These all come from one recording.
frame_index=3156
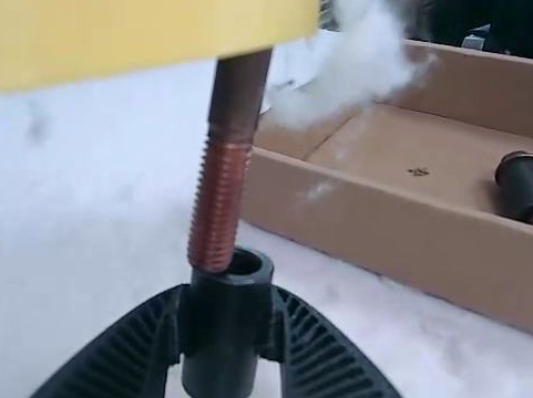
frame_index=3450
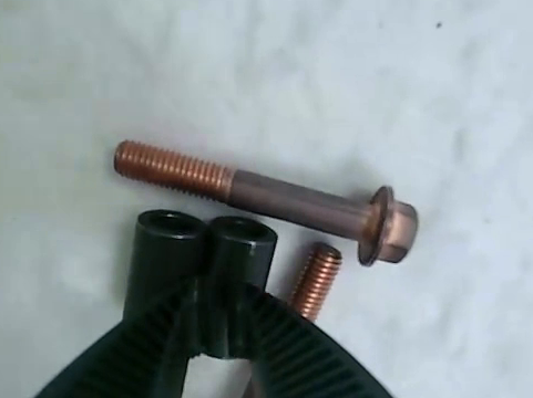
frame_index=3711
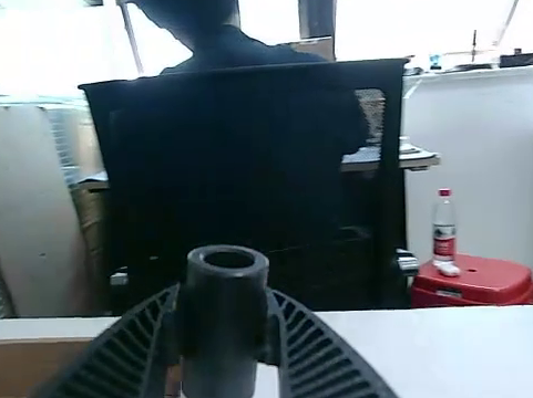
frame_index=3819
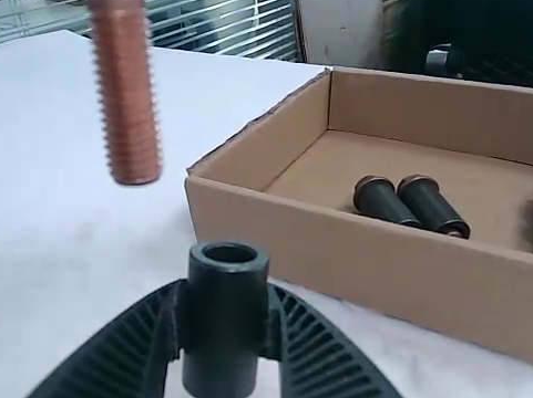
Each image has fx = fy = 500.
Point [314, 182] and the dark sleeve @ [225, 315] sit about 16.9 centimeters from each other.
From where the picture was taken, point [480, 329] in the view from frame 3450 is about 14.7 centimeters away.
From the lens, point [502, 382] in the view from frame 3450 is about 15.2 centimeters away.
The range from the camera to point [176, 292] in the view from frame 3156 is 11.8 centimeters.
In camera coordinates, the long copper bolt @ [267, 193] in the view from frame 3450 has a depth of 12.2 centimeters.
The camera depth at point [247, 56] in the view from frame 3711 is 69.8 centimeters.
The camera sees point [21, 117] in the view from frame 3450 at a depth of 12.7 centimeters.
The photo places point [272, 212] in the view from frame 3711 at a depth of 72.4 centimeters.
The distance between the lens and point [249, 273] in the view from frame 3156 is 12.1 centimeters.
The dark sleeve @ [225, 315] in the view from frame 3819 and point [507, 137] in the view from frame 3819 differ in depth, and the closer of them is the dark sleeve @ [225, 315] in the view from frame 3819.
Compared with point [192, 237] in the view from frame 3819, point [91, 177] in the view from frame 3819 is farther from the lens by 6.1 centimeters.
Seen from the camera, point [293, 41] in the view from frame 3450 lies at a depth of 12.2 centimeters.
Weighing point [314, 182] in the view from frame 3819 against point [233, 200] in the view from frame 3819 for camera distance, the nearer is point [233, 200] in the view from frame 3819.
